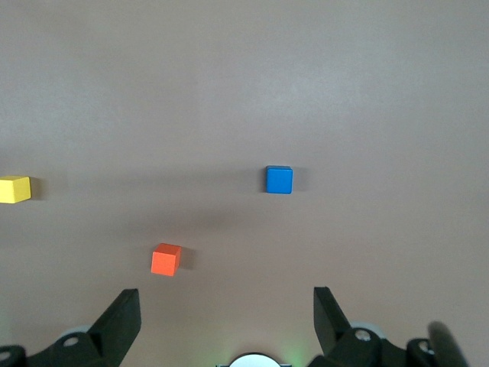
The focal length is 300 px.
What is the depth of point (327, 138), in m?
0.611
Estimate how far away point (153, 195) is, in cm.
65.1
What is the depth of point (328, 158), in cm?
61.9
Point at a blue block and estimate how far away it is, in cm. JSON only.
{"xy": [279, 175], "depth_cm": 58.4}
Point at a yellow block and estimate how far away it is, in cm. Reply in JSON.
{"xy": [14, 186], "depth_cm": 61.0}
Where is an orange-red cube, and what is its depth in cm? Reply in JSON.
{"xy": [165, 263], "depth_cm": 62.7}
